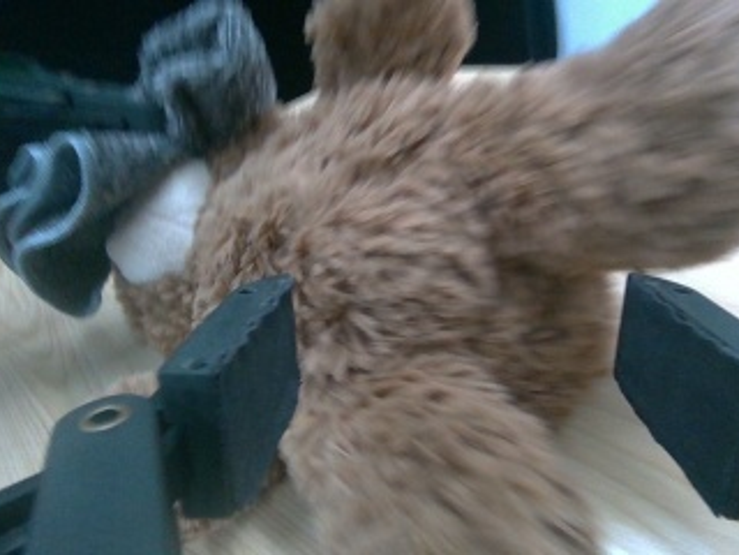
Question: depth of the cloth at [77, 197]
Report lengths in m.
Answer: 0.204 m

Question: Range to pixel [98, 163], in m?
Answer: 0.199 m

Question: Compute the depth of pixel [135, 512] in camera coordinates. Report lengths in m.
Answer: 0.052 m

Question: Please estimate how far pixel [79, 123] lies from pixel [135, 512]. Report lengths in m.
Answer: 0.213 m

